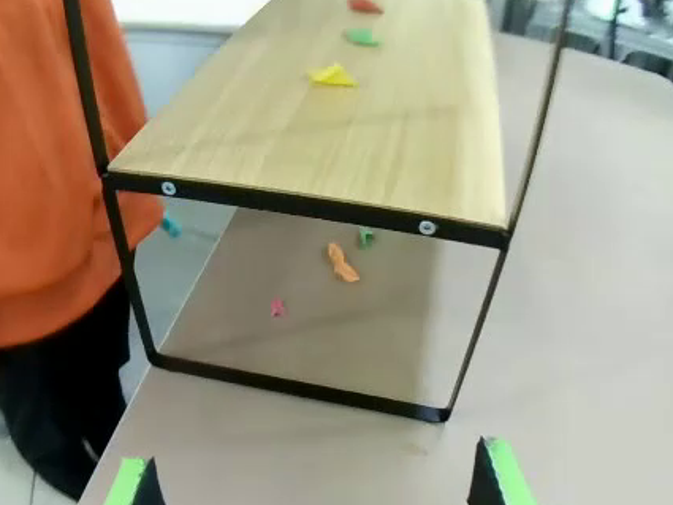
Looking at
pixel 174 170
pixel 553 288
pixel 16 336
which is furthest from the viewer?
pixel 16 336

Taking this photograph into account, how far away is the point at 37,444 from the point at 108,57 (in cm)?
56.6

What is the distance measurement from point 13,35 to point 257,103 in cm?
23.9

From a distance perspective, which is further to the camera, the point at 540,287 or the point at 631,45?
the point at 631,45

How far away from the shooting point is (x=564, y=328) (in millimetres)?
431

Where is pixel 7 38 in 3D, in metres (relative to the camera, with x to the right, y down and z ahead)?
(-0.259, -0.179, 0.387)

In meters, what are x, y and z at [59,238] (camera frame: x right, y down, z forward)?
(-0.260, -0.016, 0.497)

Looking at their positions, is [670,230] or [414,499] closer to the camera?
[414,499]

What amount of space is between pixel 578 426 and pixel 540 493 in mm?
63

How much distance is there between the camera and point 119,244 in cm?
30.8

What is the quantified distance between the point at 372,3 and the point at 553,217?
263 millimetres

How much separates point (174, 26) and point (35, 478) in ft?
3.54

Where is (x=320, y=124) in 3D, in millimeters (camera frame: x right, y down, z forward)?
(-8, -71, 313)

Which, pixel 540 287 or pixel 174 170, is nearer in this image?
pixel 174 170

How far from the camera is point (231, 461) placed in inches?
12.97

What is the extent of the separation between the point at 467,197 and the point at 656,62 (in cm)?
190.8

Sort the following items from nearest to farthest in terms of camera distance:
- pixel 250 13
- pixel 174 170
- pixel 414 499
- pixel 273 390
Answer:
pixel 174 170 < pixel 414 499 < pixel 273 390 < pixel 250 13

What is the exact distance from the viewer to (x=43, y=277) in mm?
500

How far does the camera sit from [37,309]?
525 millimetres

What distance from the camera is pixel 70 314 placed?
1.844 ft

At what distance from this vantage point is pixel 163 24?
91.9 centimetres

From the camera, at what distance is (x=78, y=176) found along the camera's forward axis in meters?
0.50

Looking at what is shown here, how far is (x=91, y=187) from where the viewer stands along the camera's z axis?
0.52m
